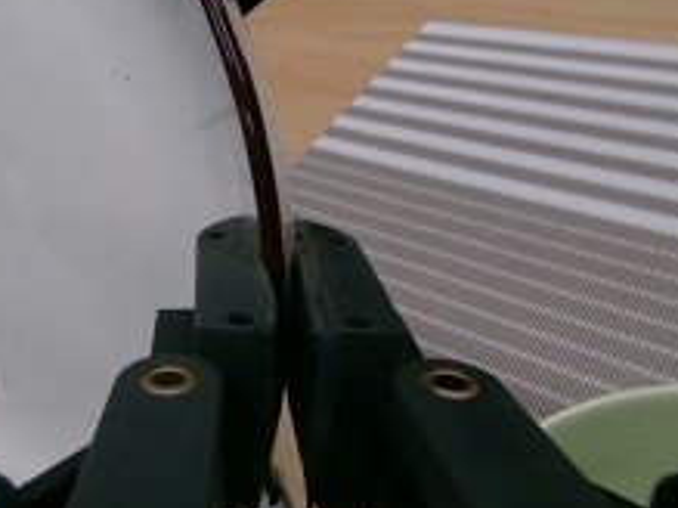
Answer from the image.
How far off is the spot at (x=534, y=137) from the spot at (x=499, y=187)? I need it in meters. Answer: 0.043 meters
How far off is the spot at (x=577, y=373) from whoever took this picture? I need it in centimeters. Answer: 28.6 centimeters
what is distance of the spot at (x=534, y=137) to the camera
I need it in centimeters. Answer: 39.0 centimeters
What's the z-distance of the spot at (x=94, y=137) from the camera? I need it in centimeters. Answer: 13.1 centimeters
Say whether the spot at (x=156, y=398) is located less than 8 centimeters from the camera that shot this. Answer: Yes
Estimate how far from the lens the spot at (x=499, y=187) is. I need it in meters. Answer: 0.367 meters
